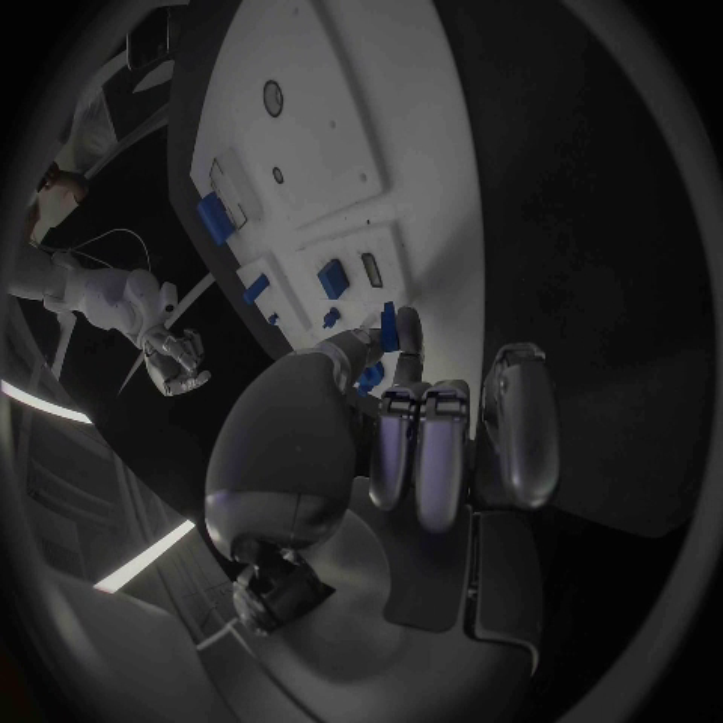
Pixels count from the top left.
deeper of point (219,377) and point (213,264) ... point (219,377)
point (234,336) depth value (mm) ... 1344
shallower of point (467,309) and point (393,298) ... point (467,309)
closer to viewer point (285,149) vs point (250,158) ... point (285,149)
dist point (234,336) to point (393,298) (mm) ... 1555
